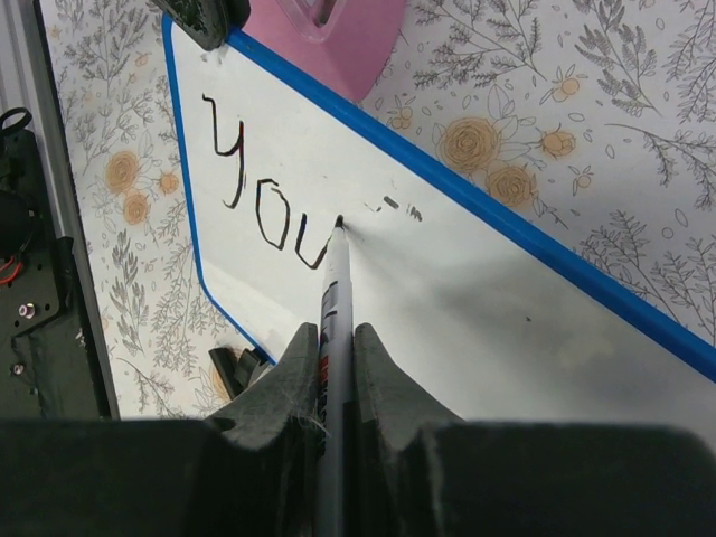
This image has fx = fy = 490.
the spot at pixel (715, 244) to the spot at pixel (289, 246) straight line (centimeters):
24.0
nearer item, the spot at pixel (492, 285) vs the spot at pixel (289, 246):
spot at pixel (492, 285)
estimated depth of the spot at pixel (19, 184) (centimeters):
45.4
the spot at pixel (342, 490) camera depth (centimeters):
8.9
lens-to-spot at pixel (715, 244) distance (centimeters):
27.8
